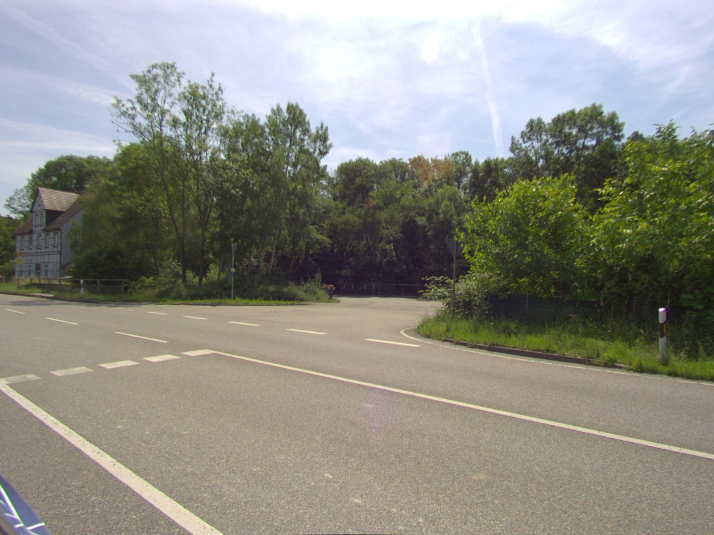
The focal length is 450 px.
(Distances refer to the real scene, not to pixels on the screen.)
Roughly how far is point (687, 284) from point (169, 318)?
15.7m

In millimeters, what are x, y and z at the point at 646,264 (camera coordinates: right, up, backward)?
(6623, 80, -10266)

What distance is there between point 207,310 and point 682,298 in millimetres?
17972

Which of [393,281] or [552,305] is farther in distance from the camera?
[393,281]

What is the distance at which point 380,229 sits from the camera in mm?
45604

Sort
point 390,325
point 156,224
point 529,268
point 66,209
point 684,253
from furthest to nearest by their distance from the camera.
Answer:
point 66,209
point 156,224
point 390,325
point 529,268
point 684,253

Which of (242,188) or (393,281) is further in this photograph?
(393,281)

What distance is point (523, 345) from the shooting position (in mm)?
9065

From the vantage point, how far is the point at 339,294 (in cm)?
4435

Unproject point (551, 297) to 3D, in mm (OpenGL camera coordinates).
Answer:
(5639, -844, -12999)

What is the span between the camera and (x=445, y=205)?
40.9 meters

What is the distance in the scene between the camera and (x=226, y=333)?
11579 mm

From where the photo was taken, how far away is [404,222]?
44647 millimetres

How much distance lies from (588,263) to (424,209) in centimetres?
3401

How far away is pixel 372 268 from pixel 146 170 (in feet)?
71.4

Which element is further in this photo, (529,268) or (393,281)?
(393,281)

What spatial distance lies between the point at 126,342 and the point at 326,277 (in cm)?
3574

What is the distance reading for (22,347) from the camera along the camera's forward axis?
365 inches

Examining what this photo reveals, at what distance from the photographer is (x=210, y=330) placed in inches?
489

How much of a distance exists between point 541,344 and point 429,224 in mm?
33060

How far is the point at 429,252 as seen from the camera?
43.2m

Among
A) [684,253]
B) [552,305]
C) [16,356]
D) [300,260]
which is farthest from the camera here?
[300,260]

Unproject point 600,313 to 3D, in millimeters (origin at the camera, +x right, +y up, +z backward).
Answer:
(5834, -1068, -10740)
